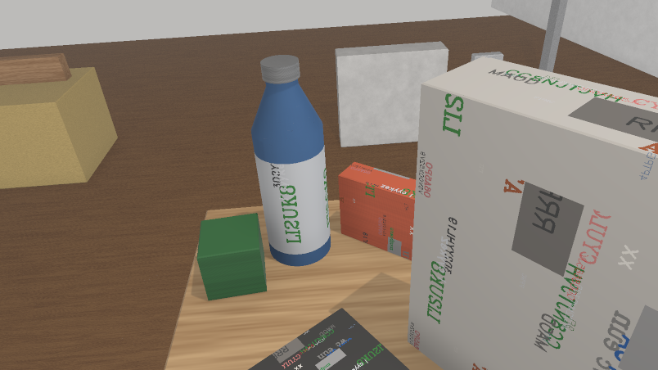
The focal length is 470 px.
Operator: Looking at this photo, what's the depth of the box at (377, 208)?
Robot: 43.4 cm
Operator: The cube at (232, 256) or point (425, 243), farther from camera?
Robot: the cube at (232, 256)
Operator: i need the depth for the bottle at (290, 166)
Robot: 38.5 cm
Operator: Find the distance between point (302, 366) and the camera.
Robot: 33.7 cm
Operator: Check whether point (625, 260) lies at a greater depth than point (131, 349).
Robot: no
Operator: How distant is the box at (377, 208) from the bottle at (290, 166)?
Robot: 9.8 cm
